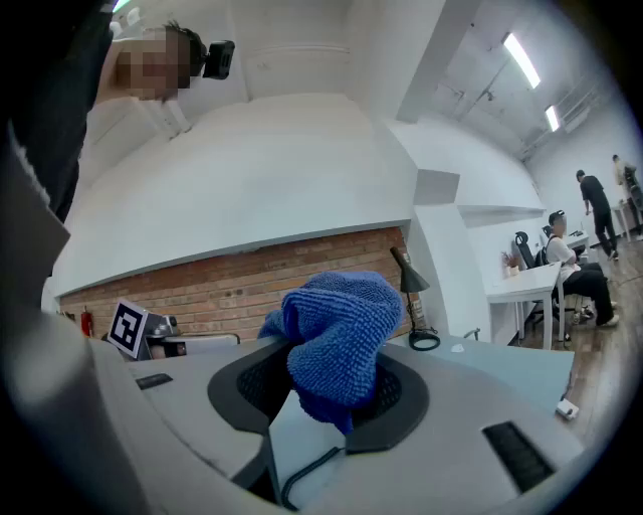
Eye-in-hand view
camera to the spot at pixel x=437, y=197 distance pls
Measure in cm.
Approximately 81.0 cm.
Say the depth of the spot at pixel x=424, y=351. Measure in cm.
It's roughly 52.5 cm from the lens.
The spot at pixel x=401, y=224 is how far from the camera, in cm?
The spot at pixel x=401, y=224 sits about 91.3 cm away.
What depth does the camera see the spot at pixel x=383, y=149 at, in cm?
I'd say 94.0 cm.
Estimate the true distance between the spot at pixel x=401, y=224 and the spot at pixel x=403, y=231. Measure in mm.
approx 67 mm
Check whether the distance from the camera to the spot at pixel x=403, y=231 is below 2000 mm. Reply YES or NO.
YES.
